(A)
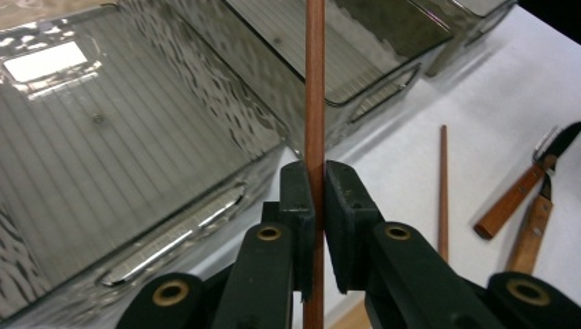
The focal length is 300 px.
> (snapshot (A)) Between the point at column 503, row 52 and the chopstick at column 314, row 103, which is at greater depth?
the point at column 503, row 52
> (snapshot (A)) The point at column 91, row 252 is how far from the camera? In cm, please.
18.7 cm
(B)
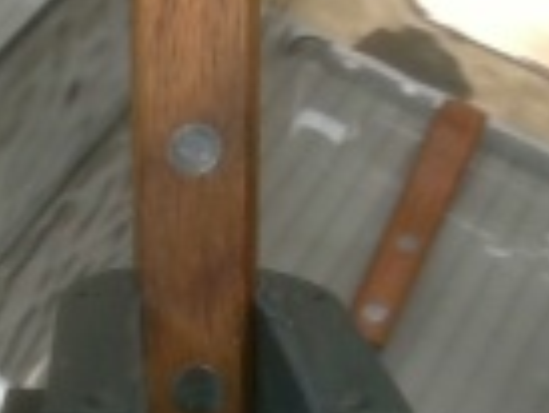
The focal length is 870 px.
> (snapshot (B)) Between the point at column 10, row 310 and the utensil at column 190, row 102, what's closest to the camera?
the utensil at column 190, row 102
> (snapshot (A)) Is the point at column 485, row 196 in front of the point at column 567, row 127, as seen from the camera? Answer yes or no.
yes
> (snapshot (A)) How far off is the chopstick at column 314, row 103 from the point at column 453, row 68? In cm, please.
33.9 cm
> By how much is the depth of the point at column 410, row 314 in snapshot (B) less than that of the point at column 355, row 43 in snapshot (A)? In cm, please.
4.9 cm
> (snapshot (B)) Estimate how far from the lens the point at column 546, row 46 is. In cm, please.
29.0 cm
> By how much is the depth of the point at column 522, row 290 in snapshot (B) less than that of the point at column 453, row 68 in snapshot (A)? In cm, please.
6.1 cm
